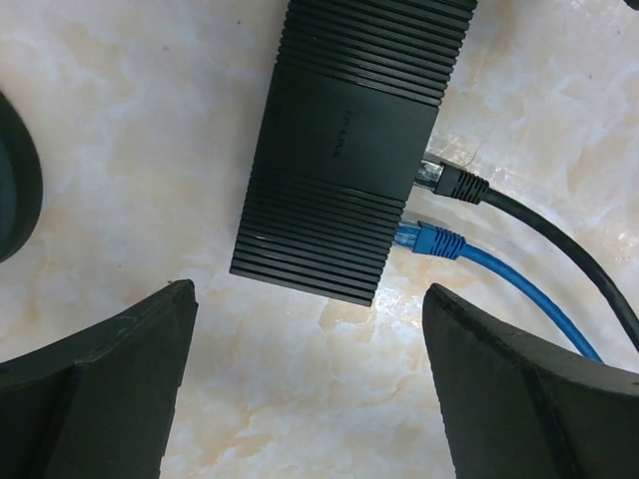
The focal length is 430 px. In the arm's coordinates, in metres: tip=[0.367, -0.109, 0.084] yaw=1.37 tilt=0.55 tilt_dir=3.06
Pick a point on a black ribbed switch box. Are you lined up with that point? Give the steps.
Black ribbed switch box: at (366, 59)
Going straight down, the gripper lands at: (311, 257)
Gap right in the image ≈ 0.020 m
Gap up in the image ≈ 0.079 m
Image right, in the arm's axes = (cos(yaw), sin(yaw)) = (cos(1.37), sin(1.37)) = (0.199, 0.980)
Image up, in the arm's axes = (-sin(yaw), cos(yaw)) = (-0.980, 0.199)
Move = gap right × image right + gap up × image up = 0.020 × (0.199, 0.980) + 0.079 × (-0.980, 0.199) = (-0.073, 0.035) m
New position = tip + move = (0.367, -0.109) + (-0.073, 0.035) = (0.294, -0.074) m
Length of the move = √((-0.073)² + 0.035²) = 0.081 m
Lined up (within 0.02 m)? 0.081 ≥ 0.02, so no
